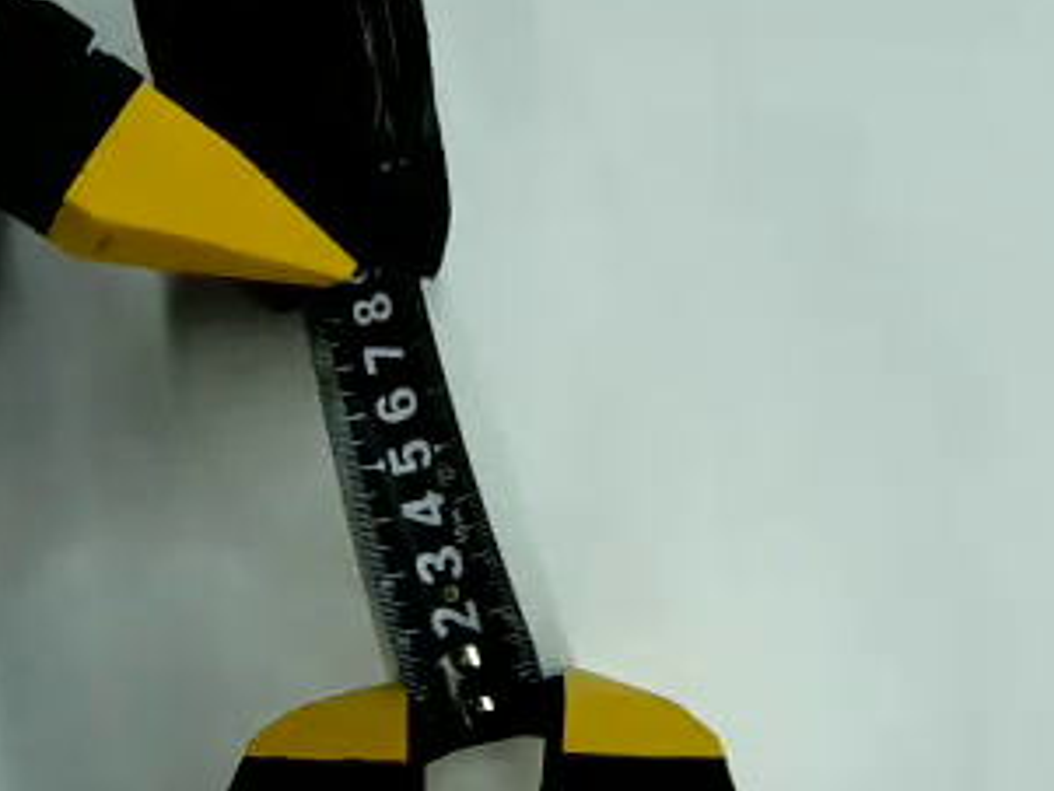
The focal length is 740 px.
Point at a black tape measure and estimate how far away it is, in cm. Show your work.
Location: (432, 561)
Edge pixels: (356, 533), (476, 496)
Span in the image = √((476 − 356)² + (533 − 496)²) = 126 px
Real span ≈ 2.0 cm
Depth = focal length × real span ÷ span in the image = 740 × 2.0 ÷ 126 = 11.7 cm
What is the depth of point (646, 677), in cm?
12.5
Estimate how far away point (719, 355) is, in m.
0.15
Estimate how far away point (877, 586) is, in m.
0.13
